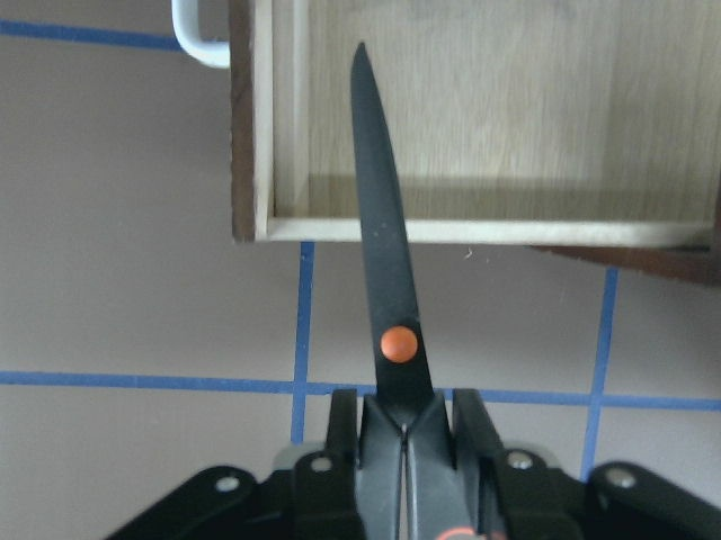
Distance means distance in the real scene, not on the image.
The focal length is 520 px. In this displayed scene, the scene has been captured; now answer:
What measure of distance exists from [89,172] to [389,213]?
0.303 m

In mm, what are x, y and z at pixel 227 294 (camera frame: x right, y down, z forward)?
(-102, 19, 383)

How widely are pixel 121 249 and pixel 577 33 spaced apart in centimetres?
32.1

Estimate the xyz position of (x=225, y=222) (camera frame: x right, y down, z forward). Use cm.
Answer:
(-10.1, -3.4, 37.8)

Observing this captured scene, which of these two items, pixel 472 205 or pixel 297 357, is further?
pixel 297 357

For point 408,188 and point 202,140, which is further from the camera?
point 202,140

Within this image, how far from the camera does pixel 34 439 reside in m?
0.384

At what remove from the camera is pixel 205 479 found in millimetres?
107

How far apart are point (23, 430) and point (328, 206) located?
0.983 feet

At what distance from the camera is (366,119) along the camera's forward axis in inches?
5.85

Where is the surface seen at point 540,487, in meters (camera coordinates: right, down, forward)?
(0.035, 0.043, 0.103)

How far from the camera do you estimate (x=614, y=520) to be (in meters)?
0.101

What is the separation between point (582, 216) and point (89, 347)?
0.344 metres

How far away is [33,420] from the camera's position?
1.256 feet

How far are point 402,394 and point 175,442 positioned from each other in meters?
0.308

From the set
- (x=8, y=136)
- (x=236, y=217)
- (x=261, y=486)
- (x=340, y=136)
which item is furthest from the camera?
(x=8, y=136)

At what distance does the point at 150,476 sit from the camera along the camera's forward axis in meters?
0.393

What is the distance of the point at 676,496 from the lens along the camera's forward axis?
3.93 inches

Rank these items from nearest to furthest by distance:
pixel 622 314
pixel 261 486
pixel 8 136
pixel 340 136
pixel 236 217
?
1. pixel 261 486
2. pixel 236 217
3. pixel 340 136
4. pixel 8 136
5. pixel 622 314

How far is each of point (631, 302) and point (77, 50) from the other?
0.449 m

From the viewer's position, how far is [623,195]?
0.276 m

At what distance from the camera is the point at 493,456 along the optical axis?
0.119m

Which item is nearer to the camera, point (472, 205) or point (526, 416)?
point (472, 205)
